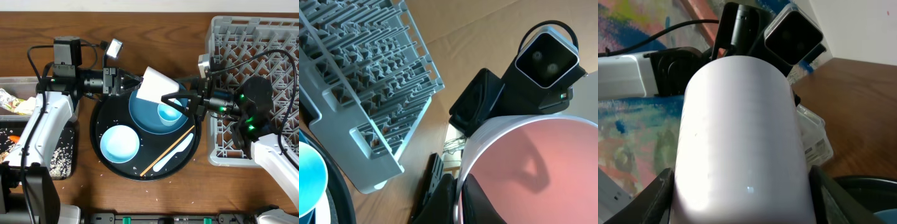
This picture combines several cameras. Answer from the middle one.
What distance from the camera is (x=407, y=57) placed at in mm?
742

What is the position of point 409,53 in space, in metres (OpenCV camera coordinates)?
(-0.142, -0.210, 0.738)

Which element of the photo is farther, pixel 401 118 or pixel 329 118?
pixel 401 118

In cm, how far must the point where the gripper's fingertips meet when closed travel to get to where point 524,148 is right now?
6.4

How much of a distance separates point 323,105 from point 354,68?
106 mm

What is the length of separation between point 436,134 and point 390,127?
0.322 m

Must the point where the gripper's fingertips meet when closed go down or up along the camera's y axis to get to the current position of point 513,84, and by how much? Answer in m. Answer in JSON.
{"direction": "up", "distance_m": 0.061}

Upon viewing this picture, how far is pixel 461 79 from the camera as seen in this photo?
3.122ft

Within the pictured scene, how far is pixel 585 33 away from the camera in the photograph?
798 mm

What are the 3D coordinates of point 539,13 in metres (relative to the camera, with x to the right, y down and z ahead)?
(0.363, -0.396, 0.788)

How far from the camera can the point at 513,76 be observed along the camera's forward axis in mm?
198

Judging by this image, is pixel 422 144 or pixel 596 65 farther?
pixel 596 65

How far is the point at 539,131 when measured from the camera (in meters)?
0.122

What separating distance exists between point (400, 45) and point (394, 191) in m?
0.498

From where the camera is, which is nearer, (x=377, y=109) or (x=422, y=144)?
(x=377, y=109)

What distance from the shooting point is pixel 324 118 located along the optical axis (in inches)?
12.85

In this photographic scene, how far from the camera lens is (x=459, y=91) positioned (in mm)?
977

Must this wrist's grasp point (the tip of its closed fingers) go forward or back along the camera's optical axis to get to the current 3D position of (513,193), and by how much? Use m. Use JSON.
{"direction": "forward", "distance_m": 0.045}

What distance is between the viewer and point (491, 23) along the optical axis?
82.9 cm

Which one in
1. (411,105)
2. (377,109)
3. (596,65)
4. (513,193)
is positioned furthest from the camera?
(596,65)

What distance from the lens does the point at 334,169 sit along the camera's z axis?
0.331 metres

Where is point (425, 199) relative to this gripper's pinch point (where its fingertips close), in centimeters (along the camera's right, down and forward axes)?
(-6.6, 20.1, 45.1)

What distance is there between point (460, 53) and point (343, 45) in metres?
0.543

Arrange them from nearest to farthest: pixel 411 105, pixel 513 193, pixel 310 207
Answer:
pixel 513 193, pixel 310 207, pixel 411 105

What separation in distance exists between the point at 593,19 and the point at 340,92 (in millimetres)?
936

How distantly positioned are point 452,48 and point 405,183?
0.610m

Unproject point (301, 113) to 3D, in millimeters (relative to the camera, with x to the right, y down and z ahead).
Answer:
(-236, 2, 336)
